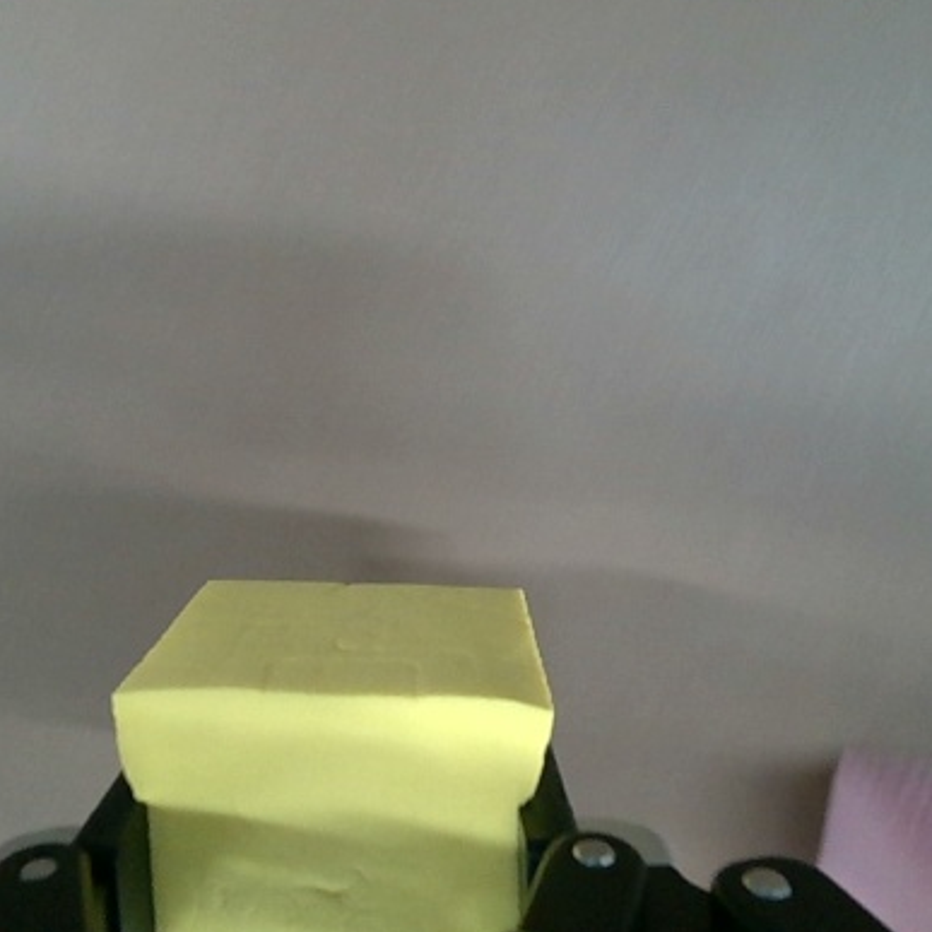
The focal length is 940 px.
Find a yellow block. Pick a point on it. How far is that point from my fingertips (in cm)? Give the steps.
Where the fingertips would meet: at (344, 769), depth ~ 16.4 cm
Yellow block: at (333, 745), depth ~ 13.1 cm
Ahead = object depth - fingertip depth = 13.1 - 16.4 = -3.3 cm
Right of the fingertips ~ 0.1 cm
Down from the fingertips ~ -1.5 cm
Distance = sqrt(ahead**2 + right**2 + down**2) = sqrt((-3.3)**2 + 0.1**2 + (-1.5)**2) = 3.6 cm
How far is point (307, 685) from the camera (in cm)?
13.6
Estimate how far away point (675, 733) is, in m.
0.237
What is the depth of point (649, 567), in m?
0.230
